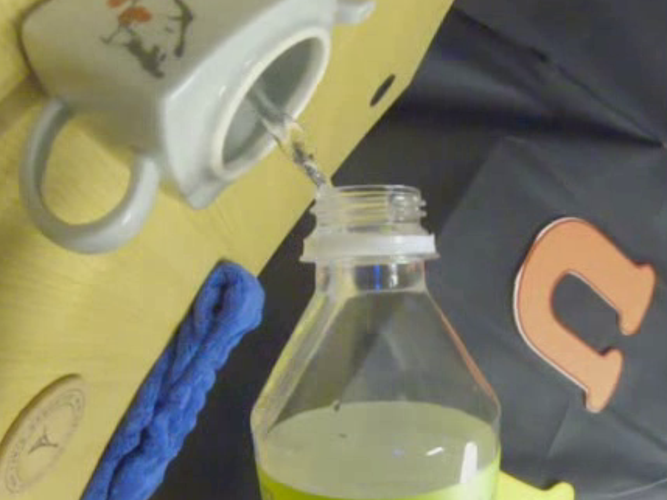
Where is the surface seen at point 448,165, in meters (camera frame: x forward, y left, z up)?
(0.859, -0.198, 0.174)

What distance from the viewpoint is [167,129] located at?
0.291 ft

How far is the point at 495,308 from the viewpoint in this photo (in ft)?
2.579

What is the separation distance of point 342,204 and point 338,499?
73mm

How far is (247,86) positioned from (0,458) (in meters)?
0.258

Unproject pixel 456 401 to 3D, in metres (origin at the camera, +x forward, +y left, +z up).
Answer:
(0.102, -0.027, -0.037)

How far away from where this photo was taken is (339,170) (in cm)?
79.9

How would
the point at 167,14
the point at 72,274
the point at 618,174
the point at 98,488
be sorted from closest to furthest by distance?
the point at 167,14 < the point at 72,274 < the point at 98,488 < the point at 618,174

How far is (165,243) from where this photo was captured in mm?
305

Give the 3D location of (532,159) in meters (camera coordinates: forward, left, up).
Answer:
(0.917, -0.381, 0.215)

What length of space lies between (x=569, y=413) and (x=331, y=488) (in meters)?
0.826

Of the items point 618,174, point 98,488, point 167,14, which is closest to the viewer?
point 167,14

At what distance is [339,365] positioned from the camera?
0.349 feet

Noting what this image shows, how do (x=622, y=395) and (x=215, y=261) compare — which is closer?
(x=215, y=261)

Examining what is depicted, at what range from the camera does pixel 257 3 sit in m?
0.091

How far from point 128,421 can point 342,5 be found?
0.387 m

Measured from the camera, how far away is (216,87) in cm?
9.1

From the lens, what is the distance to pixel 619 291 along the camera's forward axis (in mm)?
876

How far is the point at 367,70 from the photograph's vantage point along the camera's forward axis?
0.505 meters

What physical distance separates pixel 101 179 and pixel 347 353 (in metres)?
0.154

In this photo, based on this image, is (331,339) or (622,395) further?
(622,395)

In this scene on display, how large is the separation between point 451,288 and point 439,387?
2.277ft

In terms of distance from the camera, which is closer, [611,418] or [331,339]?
[331,339]
